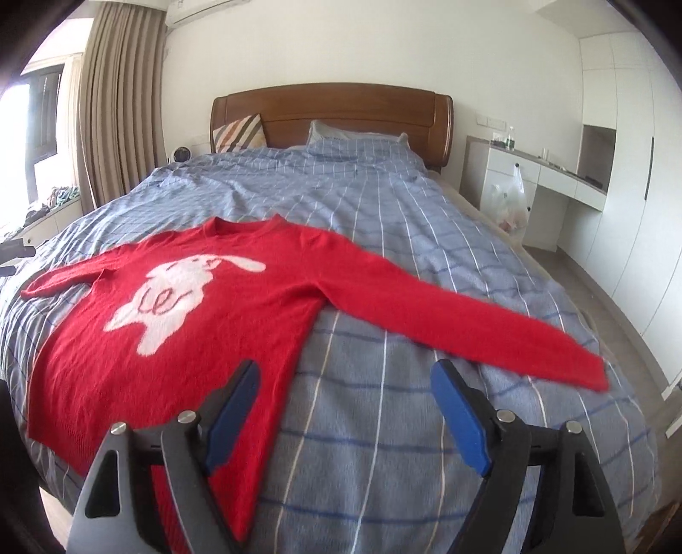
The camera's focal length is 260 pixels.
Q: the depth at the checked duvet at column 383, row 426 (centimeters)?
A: 16.3 cm.
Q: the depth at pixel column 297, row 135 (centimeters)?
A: 155.8 cm.
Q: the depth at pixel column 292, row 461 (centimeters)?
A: 13.9 cm.
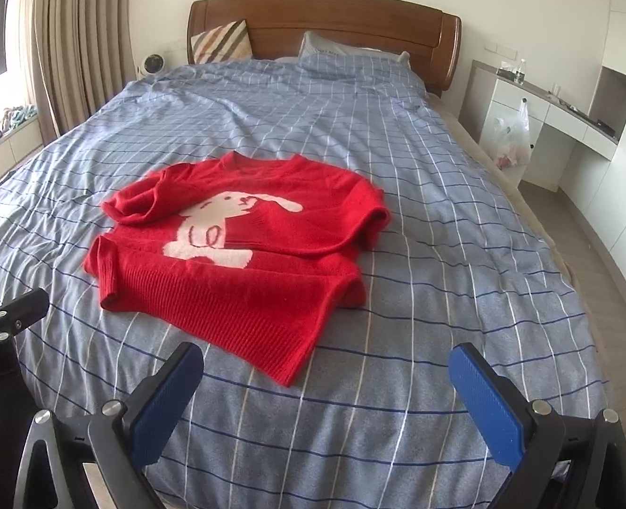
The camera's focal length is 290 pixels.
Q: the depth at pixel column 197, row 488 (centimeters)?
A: 17.5 cm.
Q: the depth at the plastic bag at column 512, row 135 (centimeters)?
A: 128.7 cm.
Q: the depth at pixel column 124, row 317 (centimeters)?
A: 26.9 cm.
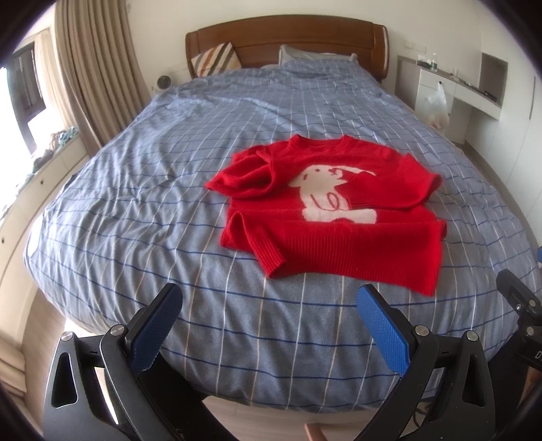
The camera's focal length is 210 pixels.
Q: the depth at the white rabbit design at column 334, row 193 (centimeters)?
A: 34.9 cm.
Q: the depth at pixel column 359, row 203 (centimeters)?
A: 32.8 cm.
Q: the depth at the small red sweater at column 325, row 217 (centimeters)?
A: 31.3 cm.
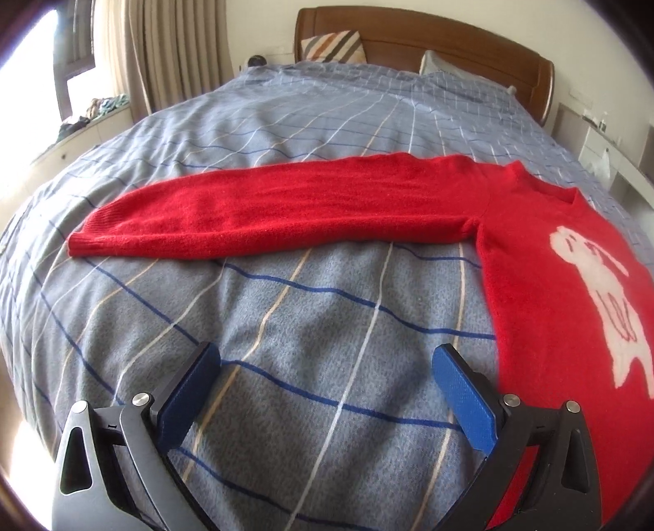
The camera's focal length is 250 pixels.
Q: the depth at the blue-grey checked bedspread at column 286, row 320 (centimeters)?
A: 11.7 cm.
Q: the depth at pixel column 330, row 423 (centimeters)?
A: 8.5 cm.
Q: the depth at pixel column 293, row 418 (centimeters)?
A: 8.6 cm.
